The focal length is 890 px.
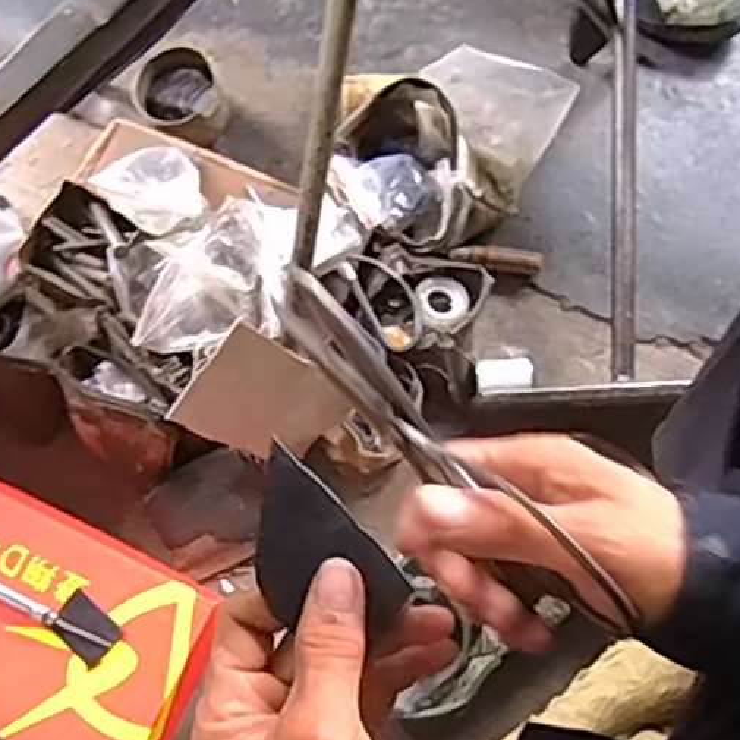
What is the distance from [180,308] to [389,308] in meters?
0.178

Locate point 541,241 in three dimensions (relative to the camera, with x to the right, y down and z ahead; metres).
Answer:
(0.160, -0.120, 0.841)

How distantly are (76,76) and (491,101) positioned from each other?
20.92 inches

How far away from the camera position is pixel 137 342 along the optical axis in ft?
2.132

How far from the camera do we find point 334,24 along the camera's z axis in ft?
1.631

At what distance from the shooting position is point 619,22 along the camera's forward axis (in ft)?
2.522

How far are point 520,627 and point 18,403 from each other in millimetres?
547

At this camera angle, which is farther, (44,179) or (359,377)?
(44,179)

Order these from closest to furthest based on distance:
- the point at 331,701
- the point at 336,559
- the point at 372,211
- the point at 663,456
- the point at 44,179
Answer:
the point at 331,701 < the point at 336,559 < the point at 663,456 < the point at 372,211 < the point at 44,179

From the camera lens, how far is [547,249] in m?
0.842

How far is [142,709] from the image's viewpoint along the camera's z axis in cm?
57.8

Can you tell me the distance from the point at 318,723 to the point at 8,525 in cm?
40.8

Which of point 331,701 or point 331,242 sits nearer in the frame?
point 331,701

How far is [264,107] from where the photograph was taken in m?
0.857

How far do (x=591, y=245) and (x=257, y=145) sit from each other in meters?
0.328

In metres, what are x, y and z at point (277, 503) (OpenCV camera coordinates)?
(-0.034, 0.049, 0.324)

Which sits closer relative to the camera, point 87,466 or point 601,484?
point 601,484

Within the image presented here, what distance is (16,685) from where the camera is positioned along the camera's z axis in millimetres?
579

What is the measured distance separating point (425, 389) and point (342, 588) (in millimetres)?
407

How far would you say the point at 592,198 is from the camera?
84.9 cm

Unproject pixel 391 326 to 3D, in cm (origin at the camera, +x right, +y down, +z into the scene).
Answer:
(1.8, -3.6, 74.4)

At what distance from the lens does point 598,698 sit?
0.469 metres

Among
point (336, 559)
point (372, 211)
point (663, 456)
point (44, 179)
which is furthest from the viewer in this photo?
point (44, 179)
